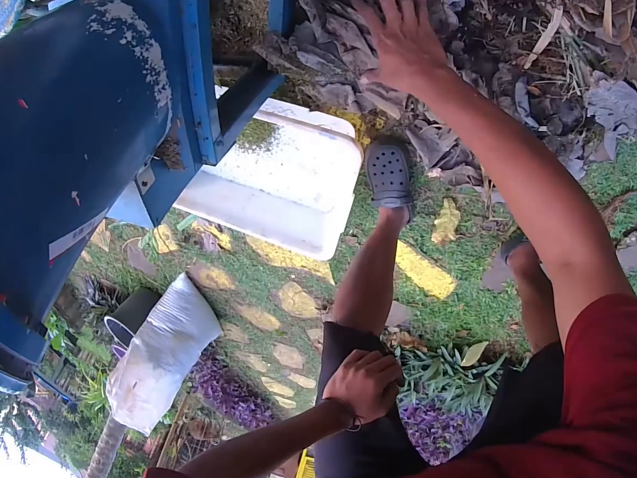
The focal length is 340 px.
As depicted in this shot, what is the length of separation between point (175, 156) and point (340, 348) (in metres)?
0.410

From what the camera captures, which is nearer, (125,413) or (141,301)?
(125,413)

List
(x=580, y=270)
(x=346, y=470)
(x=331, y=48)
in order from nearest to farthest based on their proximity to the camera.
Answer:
(x=580, y=270)
(x=346, y=470)
(x=331, y=48)

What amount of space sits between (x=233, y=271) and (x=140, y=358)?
2.188ft

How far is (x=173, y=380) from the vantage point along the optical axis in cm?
142.6

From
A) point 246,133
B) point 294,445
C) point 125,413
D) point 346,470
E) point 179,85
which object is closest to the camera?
point 179,85

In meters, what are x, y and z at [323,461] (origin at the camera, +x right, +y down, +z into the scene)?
(-0.001, 0.382, 0.483)

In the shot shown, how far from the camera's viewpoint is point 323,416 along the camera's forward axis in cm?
45.2

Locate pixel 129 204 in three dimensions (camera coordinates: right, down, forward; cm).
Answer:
(-29.1, -5.2, 45.0)

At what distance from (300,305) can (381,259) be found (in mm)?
806

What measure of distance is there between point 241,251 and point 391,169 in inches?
30.14

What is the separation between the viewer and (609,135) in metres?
0.482

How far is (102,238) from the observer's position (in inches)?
64.01

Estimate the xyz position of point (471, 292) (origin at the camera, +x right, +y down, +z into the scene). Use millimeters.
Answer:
(544, 192, 1092)

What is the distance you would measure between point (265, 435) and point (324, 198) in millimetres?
746

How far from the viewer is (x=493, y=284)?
1.015 metres

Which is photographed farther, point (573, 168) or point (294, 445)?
point (573, 168)

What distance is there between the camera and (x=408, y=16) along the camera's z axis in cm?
36.7

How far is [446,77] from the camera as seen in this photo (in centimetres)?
33.3

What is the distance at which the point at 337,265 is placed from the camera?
3.942ft

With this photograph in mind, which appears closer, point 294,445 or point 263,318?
point 294,445

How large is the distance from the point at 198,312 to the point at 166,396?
1.596 feet

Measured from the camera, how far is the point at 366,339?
553mm
